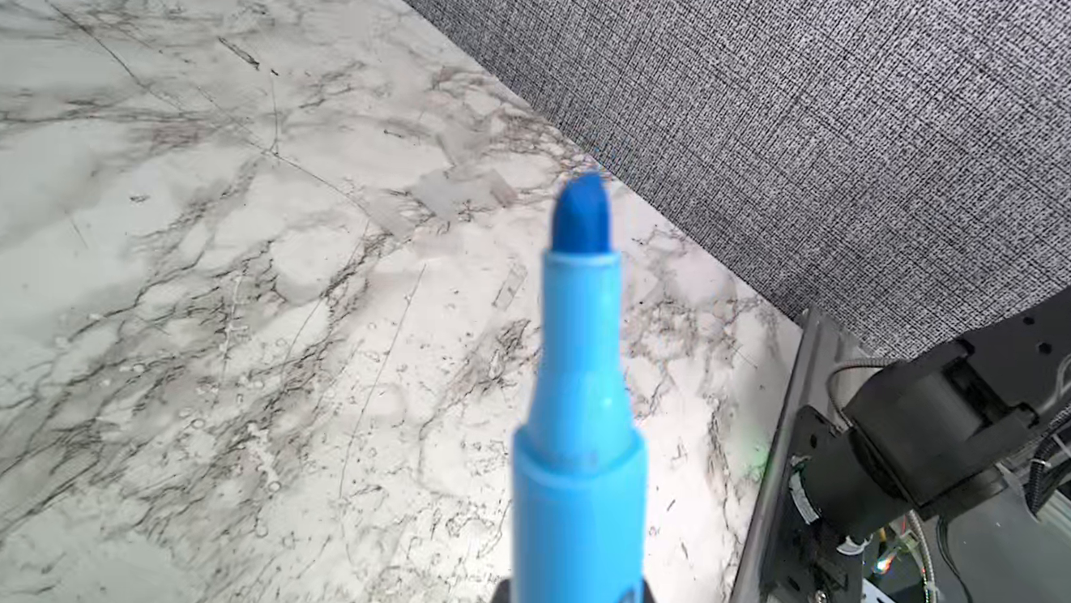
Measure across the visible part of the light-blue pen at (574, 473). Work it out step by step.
Physical size ≈ 1.4 cm
Edges: (513, 473), (646, 473)
Size in pixels = 646 - 513 = 133 px
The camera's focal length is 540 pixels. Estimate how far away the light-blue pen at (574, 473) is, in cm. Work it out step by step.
Depth = focal length × physical size / size in pixels = 540 × 1.4 / 133 = 5.7 cm
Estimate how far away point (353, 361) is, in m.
0.322
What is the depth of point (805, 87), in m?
0.596
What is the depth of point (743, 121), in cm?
63.9
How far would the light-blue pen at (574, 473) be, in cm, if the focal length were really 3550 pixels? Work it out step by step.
Depth = focal length × physical size / size in pixels = 3550 × 1.4 / 133 = 37.4 cm
